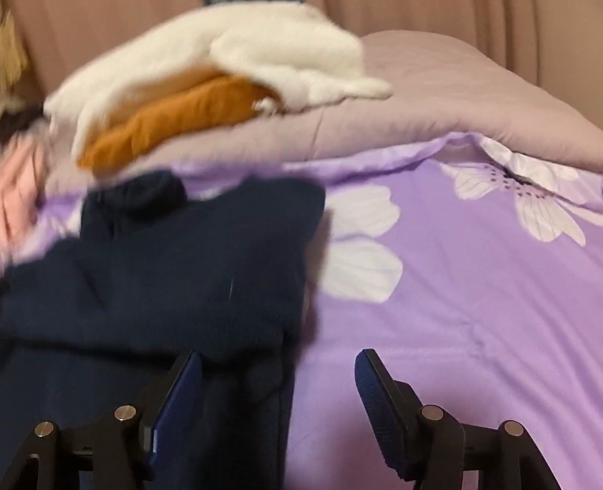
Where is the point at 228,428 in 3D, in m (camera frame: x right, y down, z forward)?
(-0.033, 0.086, 0.118)

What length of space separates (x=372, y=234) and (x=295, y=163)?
0.136 metres

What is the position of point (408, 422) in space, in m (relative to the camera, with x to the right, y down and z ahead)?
(0.031, 0.048, 0.068)

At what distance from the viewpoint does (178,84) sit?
364mm

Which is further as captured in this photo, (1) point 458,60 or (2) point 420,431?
(1) point 458,60

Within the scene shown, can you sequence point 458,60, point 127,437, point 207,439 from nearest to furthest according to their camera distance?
point 127,437
point 207,439
point 458,60

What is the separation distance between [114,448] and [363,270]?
18.4 cm

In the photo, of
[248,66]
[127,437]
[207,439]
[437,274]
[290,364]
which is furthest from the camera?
[248,66]

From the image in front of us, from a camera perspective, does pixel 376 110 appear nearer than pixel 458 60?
Yes

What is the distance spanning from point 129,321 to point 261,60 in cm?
35.0

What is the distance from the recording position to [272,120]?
346 millimetres

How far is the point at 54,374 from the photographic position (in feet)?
0.456

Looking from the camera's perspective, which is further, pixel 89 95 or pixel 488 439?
pixel 89 95

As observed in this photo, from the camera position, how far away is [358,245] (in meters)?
0.227

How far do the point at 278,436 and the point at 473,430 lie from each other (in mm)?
95

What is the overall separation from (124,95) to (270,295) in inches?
16.06

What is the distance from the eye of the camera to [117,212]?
9.62 inches

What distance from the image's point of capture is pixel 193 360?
97mm

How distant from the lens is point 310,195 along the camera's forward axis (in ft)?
0.753

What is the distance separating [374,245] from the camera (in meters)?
0.225

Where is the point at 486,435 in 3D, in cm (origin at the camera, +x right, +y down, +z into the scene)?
(5.7, 5.4, 6.2)

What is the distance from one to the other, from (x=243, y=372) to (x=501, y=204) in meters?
0.260

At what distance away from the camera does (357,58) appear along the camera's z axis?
35.4 cm
